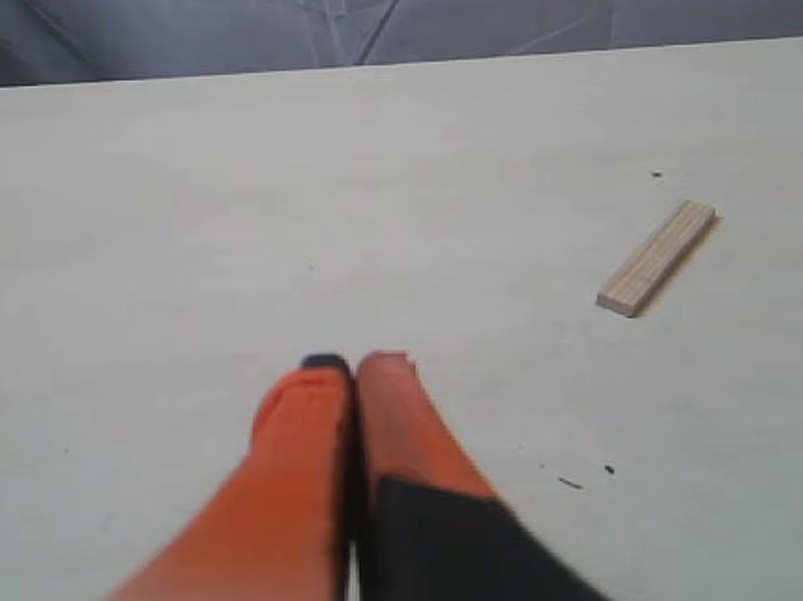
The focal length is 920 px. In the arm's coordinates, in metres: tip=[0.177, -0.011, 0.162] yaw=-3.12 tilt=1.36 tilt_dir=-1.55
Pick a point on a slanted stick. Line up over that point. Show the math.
Slanted stick: at (659, 257)
Going straight down, the gripper lands: below the image
Offset right in the image ≈ 0.161 m
Offset up in the image ≈ 0.297 m
Image right, in the arm's axes = (cos(yaw), sin(yaw)) = (cos(-3.12), sin(-3.12)) = (-1.000, -0.022)
Image up, in the arm's axes = (-sin(yaw), cos(yaw)) = (0.022, -1.000)
Move = offset right × image right + offset up × image up = 0.161 × (-1.000, -0.022) + 0.297 × (0.022, -1.000) = (-0.154, -0.301) m
New position = tip + move = (0.177, -0.011) + (-0.154, -0.301) = (0.023, -0.312) m
Length of the move = √((-0.154)² + (-0.301)²) = 0.338 m
Lined up before the move (within 0.02 m)? 0.338 ≥ 0.02, so no
